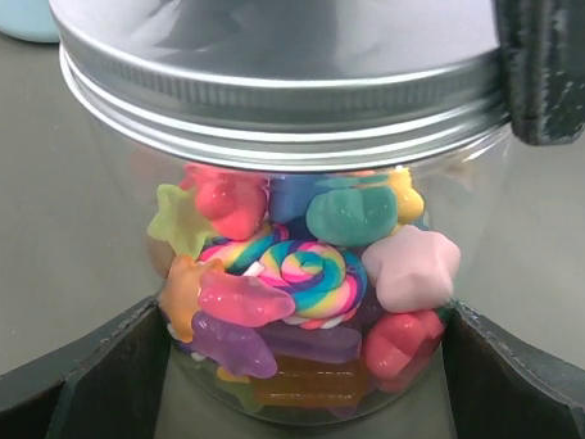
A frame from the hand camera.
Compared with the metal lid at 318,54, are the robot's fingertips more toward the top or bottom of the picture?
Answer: Bottom.
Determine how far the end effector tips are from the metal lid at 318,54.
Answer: Roughly 9.2 centimeters.
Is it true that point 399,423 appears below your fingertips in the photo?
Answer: Yes.
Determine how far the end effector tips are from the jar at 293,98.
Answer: Roughly 9.2 centimeters.
